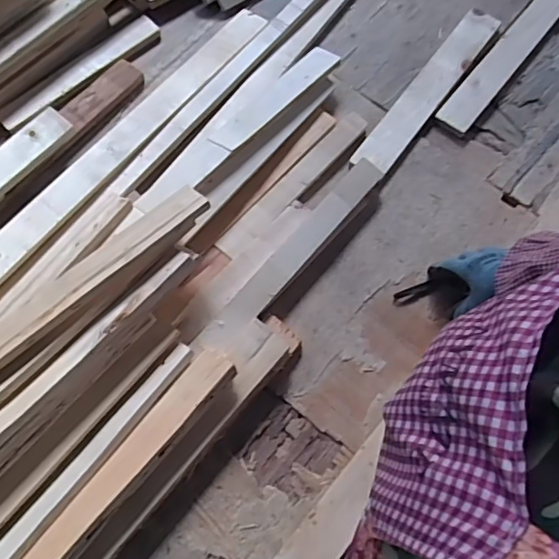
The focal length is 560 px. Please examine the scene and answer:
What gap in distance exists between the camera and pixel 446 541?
0.881 feet

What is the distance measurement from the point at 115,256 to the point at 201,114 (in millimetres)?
299

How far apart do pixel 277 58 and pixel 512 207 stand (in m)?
0.426

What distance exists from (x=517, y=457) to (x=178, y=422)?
42.7 centimetres

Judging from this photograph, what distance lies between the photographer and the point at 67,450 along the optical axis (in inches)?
24.20

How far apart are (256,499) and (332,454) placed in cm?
10.4

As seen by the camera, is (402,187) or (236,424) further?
(402,187)

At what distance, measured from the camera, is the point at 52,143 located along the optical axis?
757mm

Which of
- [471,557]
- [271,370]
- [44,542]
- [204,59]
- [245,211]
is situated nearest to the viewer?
[471,557]

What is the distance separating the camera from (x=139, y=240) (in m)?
0.645

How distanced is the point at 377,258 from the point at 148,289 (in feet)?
1.056

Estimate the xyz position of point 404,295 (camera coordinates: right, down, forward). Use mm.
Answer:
(170, 22, 757)

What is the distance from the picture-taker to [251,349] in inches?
26.73

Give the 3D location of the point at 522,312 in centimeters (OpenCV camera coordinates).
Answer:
(13.3, 1.8, 30.7)

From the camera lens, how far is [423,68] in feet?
2.920

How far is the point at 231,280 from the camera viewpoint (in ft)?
2.434

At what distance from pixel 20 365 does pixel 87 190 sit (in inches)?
10.83

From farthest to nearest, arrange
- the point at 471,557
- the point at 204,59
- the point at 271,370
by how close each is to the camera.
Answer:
the point at 204,59 → the point at 271,370 → the point at 471,557

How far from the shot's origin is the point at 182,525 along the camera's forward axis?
0.639 meters

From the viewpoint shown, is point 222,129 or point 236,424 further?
point 222,129

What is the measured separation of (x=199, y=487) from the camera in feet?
2.156

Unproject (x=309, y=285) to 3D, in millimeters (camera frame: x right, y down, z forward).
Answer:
(41, 9, 759)

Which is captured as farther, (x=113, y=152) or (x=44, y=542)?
(x=113, y=152)
